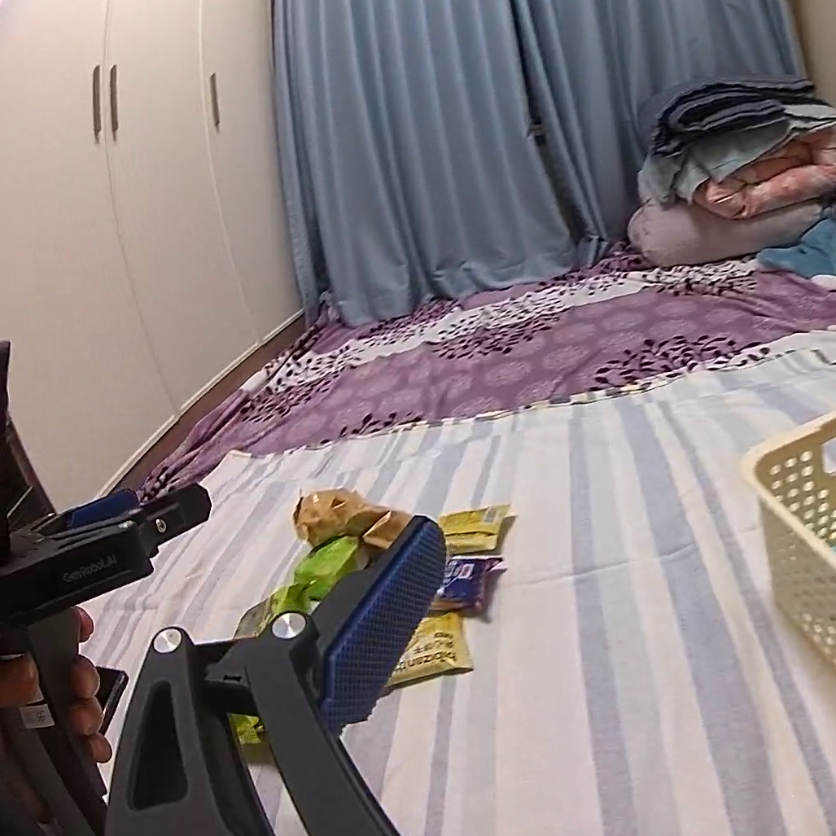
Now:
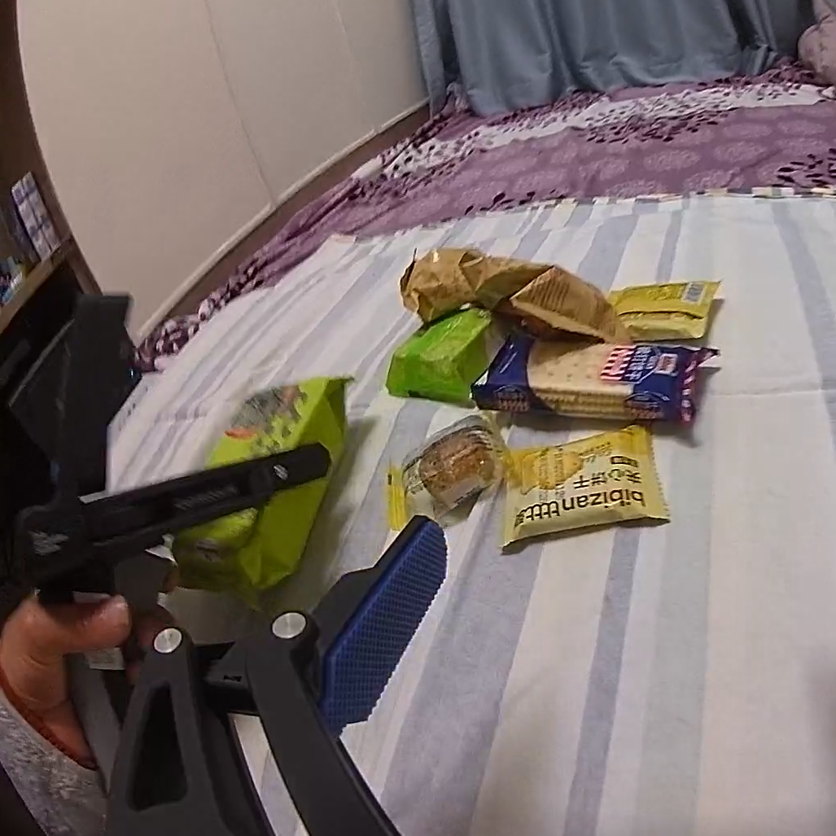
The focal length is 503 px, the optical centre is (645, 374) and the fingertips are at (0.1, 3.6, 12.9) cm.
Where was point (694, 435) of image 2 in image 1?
[488, 615]
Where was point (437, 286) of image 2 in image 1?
[319, 521]
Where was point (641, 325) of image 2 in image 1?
[456, 543]
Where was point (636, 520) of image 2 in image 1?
[454, 669]
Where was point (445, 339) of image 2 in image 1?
[329, 559]
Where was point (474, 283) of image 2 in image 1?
[343, 519]
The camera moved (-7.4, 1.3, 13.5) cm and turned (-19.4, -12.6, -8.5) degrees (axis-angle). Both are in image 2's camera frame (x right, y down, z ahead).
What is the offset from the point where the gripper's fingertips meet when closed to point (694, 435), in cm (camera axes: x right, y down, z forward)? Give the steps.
In image 1: (488, 615)
Lens distortion: too large to triangulate
Depth by eye ≈ 23.6 cm
Right of the camera = (x - centre x) · depth / focal length = (694 - 645) · 23.6 / 503 = 2.3 cm
Down from the camera = (y - centre y) · depth / focal length = (435 - 374) · 23.6 / 503 = 2.9 cm
Offset = (right, down, depth) - fingertips = (2.3, 2.9, 23.6) - (0.1, 3.6, 12.9) = (2.2, -0.7, 10.7) cm
If I closed now, would that point be between the fingertips? no
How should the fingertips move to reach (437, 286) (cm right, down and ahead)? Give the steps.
In image 1: (319, 521)
Lens distortion: too large to triangulate
Depth by eye ≈ 30.4 cm
Right of the camera ≈ -13.6 cm
Down from the camera ≈ -5.7 cm
Offset = (right, down, depth) - fingertips = (-13.6, -5.7, 30.4) - (0.1, 3.6, 12.9) = (-13.7, -9.3, 17.5) cm
If I closed now, would that point be between the fingertips? no
